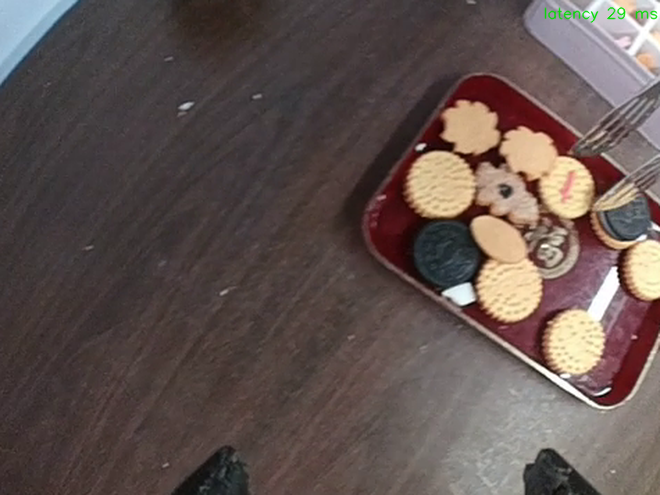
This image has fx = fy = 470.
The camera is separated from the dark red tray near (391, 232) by 31.5 centimetres.
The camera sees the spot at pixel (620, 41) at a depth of 30.0 centimetres.
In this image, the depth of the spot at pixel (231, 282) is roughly 31.4 centimetres.
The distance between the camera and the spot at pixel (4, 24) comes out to 32.9 centimetres.
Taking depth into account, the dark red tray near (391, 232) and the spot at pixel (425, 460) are 16.0 centimetres apart.
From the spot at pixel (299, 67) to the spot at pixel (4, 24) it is 28.9 centimetres.
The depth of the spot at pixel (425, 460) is 29.5 centimetres.
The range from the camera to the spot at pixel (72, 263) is 31.6 centimetres.
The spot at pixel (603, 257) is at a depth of 31.5 centimetres.
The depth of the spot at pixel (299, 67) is 33.9 centimetres.
